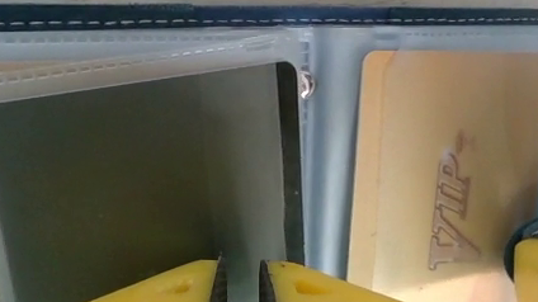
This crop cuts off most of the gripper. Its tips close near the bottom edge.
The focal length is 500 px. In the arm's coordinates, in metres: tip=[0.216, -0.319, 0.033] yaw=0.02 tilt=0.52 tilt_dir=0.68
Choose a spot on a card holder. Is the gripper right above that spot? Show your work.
Card holder: at (14, 170)
Spot straight below the gripper: (227, 268)
Error right in the image ~ -0.038 m
Error up in the image ~ 0.025 m
Image right, in the arm's axes = (cos(yaw), sin(yaw)) = (cos(0.02), sin(0.02)) = (1.000, 0.020)
Image up, in the arm's axes = (-sin(yaw), cos(yaw)) = (-0.020, 1.000)
Move = error right * image right + error up * image up = -0.038 * (1.000, 0.020) + 0.025 * (-0.020, 1.000) = (-0.038, 0.024) m
Goal = tip + move = (0.216, -0.319) + (-0.038, 0.024) = (0.178, -0.295) m
Distance to move = sqrt((-0.038)**2 + 0.024**2) = 0.045 m
Lined up (within 0.02 m)? 0.045 >= 0.02, so no
